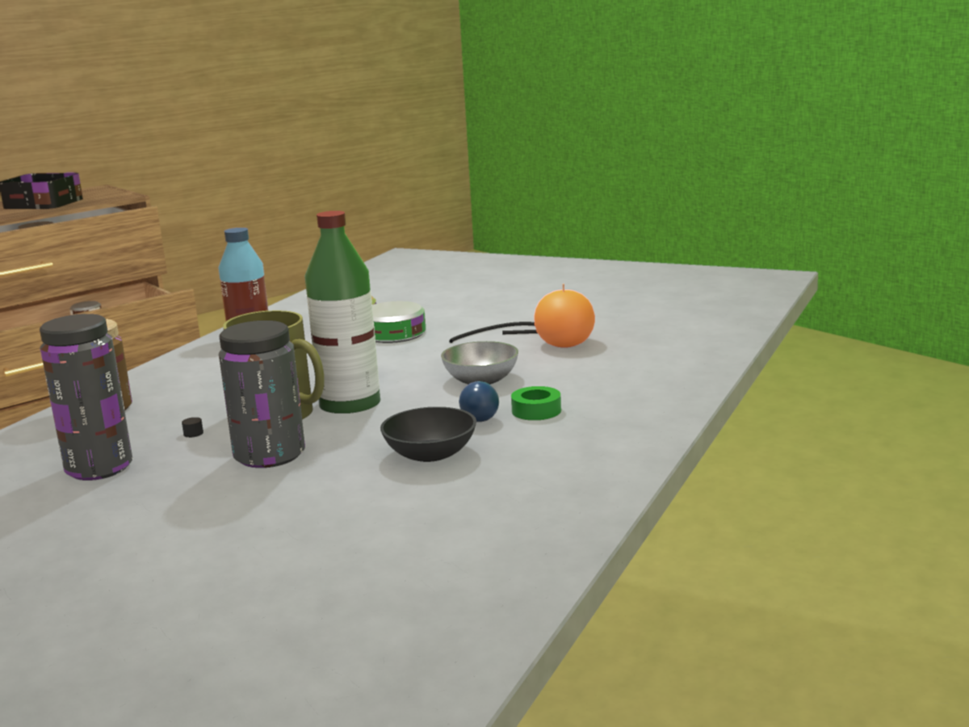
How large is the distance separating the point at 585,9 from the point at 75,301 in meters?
2.72

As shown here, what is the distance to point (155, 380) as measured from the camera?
137.1 centimetres

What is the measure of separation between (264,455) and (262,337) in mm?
118

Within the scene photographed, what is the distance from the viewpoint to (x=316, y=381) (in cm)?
118.3

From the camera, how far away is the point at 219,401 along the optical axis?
1288 mm

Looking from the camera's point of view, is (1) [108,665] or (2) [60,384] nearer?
(1) [108,665]

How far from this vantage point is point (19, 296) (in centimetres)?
233.2

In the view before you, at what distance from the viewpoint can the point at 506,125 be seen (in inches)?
200.63

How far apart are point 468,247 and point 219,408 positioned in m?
4.29

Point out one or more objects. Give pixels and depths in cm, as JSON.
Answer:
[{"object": "bottle", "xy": [241, 276], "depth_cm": 143.8}, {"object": "ball", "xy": [480, 401], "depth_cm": 116.0}]

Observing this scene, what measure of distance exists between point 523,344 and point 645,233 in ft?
10.66

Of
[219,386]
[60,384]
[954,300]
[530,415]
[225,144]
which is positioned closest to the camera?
[60,384]

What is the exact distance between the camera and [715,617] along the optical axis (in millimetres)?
2294

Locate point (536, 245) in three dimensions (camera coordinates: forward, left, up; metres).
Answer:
(5.138, -0.239, 0.542)

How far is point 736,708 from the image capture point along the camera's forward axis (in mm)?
2012

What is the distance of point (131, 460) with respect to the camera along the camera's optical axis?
1.12 m

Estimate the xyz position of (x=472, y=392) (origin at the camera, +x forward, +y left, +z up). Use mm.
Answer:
(1164, 12, -30)

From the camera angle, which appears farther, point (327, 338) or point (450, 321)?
point (450, 321)
